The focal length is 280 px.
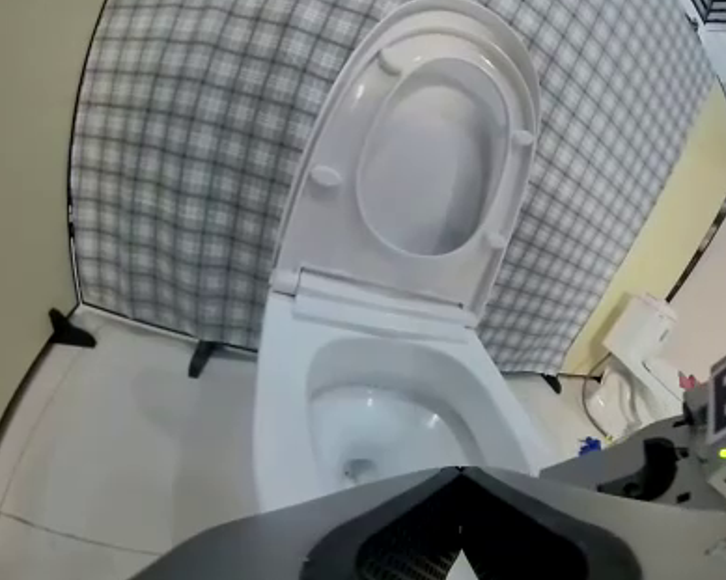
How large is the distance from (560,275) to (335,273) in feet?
2.85

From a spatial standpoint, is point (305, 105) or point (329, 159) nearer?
point (329, 159)

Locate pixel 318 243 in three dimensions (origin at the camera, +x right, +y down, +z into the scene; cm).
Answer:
(-6.7, -6.9, 43.4)

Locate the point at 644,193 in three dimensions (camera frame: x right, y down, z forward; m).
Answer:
(1.052, -0.425, 0.727)

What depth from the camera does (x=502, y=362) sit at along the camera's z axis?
3.426 ft

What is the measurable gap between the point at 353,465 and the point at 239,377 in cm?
45.7

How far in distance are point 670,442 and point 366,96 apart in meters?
0.50

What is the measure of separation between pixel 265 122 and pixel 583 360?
1.66 metres

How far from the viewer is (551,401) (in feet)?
3.44

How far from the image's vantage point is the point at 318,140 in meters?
0.37

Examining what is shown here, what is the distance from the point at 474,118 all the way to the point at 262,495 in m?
0.59

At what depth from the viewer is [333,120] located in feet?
1.21

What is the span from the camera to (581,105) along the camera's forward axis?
586mm

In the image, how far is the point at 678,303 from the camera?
1.03 m

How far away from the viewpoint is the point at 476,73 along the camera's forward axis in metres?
0.37

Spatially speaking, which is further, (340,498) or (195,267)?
(195,267)

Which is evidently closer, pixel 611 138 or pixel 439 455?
pixel 439 455

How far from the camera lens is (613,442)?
0.84m

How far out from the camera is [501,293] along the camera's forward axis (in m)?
0.87

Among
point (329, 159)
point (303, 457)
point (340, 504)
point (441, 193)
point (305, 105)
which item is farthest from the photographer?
point (305, 105)

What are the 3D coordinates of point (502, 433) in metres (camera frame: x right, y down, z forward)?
(0.180, 0.194, 0.315)

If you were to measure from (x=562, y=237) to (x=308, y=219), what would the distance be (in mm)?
835

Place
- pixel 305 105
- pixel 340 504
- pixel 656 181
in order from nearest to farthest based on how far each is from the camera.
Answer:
pixel 340 504 < pixel 305 105 < pixel 656 181
